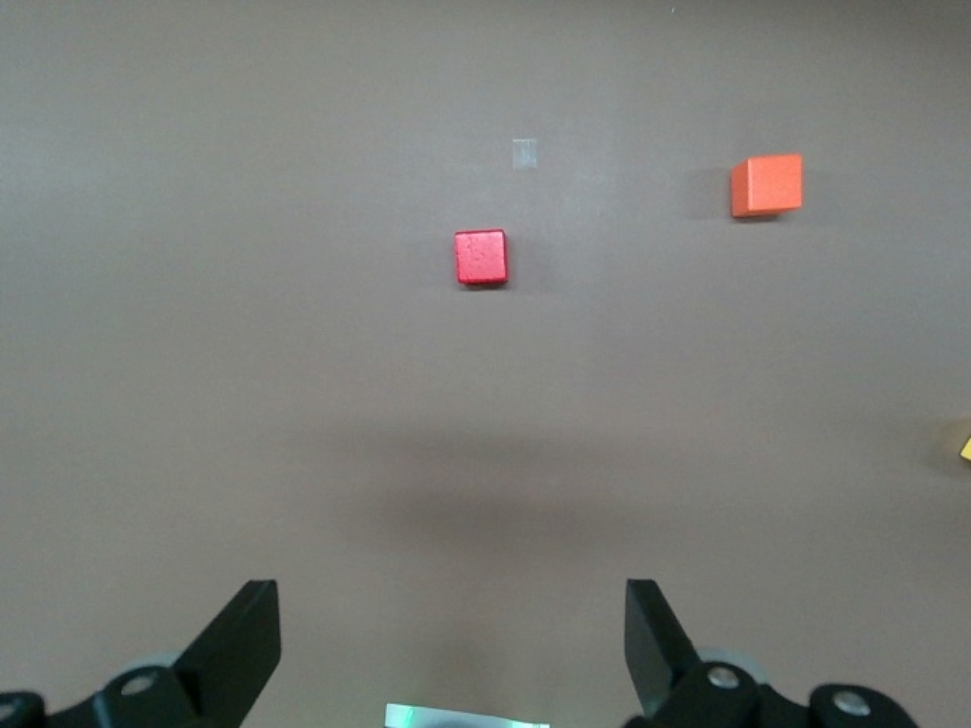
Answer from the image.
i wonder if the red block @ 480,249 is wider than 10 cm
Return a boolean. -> False
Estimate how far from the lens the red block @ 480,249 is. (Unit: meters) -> 0.57
